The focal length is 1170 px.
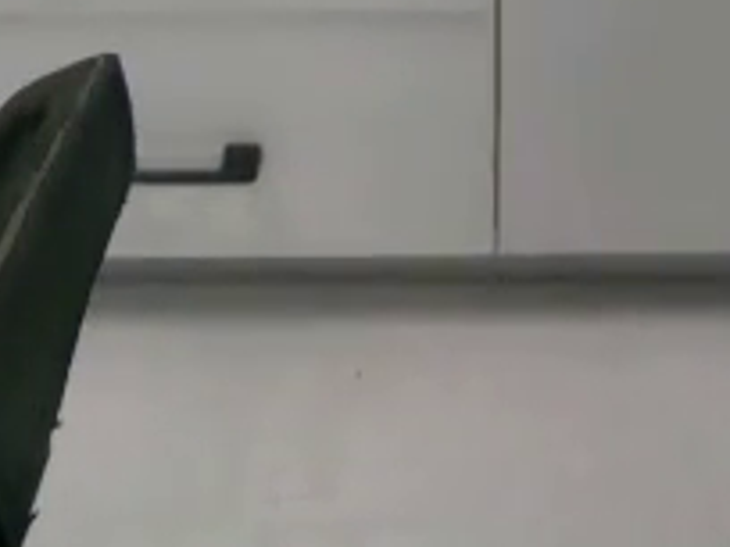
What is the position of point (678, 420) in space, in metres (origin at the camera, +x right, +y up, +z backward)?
(0.207, -0.097, -0.774)

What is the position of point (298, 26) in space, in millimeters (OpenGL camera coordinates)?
(-34, 123, -577)

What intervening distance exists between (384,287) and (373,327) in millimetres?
33

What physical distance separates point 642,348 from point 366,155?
26.8 cm

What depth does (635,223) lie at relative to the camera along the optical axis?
703 mm

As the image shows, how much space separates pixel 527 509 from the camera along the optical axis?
751mm

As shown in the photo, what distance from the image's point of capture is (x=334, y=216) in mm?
707

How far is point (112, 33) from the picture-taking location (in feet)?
1.92

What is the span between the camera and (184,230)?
2.369 feet

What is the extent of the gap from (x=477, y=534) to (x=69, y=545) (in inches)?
9.88

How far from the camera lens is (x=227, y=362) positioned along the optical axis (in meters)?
0.82

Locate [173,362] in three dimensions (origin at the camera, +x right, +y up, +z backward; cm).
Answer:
(-13.0, -5.8, -81.9)

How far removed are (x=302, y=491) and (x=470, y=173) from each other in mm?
239

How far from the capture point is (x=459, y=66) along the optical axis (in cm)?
59.6

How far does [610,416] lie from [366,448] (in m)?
0.16

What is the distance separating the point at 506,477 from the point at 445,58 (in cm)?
30.0

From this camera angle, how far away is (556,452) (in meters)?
0.77

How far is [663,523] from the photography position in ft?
2.43
